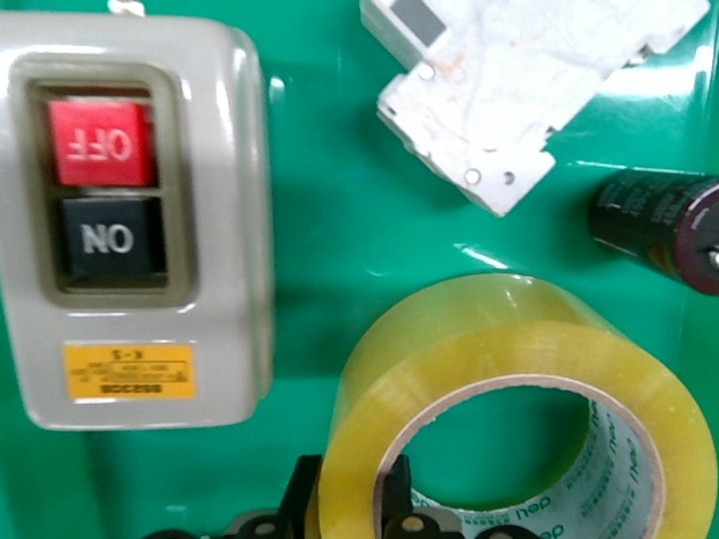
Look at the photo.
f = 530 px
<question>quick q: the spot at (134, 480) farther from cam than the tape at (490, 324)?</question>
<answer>Yes.</answer>
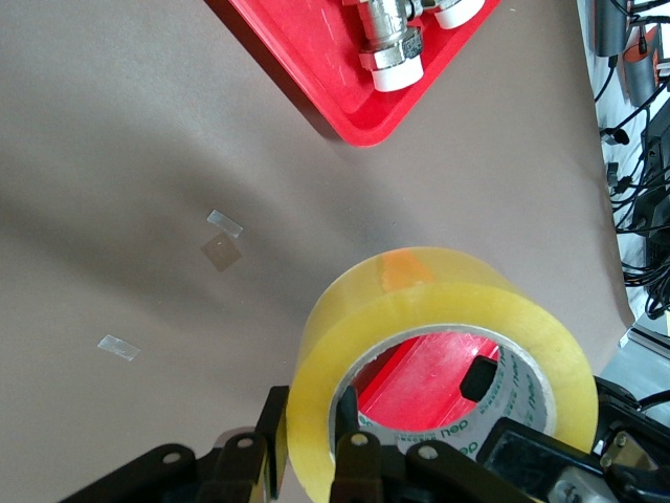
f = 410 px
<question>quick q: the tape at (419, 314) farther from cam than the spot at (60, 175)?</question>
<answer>No.</answer>
